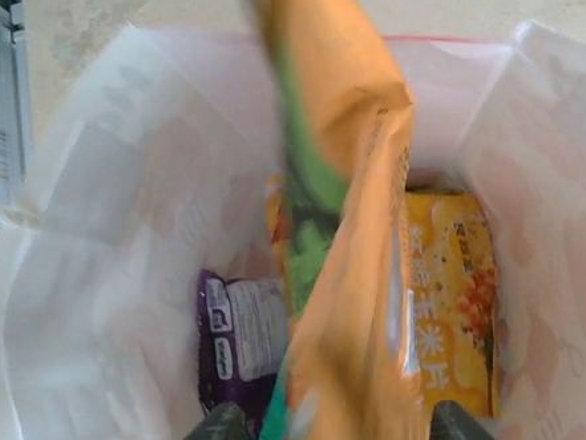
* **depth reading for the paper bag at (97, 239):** 20 centimeters
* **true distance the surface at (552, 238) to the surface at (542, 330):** 5 centimeters
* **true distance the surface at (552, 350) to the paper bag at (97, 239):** 21 centimeters
